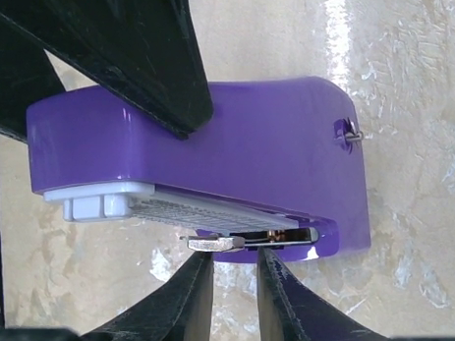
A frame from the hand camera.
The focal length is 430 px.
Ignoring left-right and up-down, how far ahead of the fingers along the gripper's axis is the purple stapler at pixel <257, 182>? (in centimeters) Approximately 2.7 cm
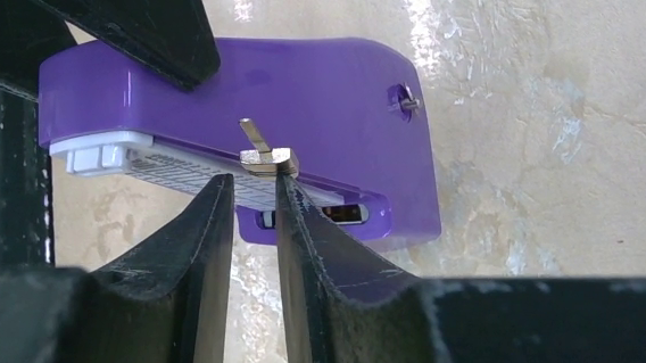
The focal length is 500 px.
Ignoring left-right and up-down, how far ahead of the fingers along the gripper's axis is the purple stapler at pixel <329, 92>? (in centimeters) Approximately 5.5 cm
